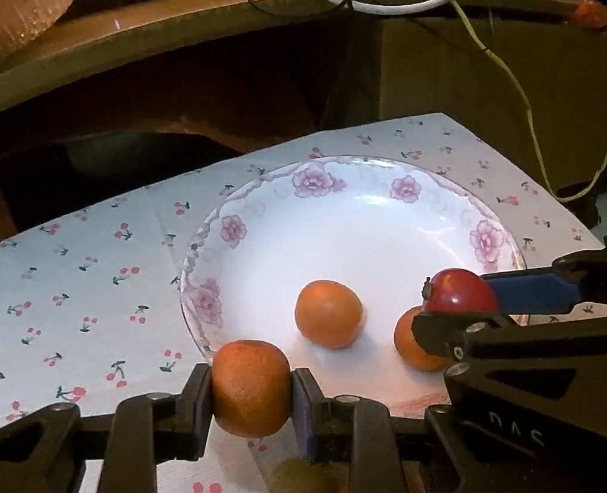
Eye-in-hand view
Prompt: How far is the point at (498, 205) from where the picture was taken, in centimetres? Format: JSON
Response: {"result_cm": 29.7}

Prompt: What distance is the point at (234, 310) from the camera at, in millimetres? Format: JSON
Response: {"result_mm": 225}

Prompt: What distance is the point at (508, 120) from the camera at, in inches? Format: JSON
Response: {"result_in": 16.8}

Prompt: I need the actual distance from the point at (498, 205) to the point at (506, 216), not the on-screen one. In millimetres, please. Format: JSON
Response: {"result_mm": 12}

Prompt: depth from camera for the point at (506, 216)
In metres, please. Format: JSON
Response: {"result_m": 0.288}

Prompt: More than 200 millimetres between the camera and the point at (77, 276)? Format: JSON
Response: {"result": true}

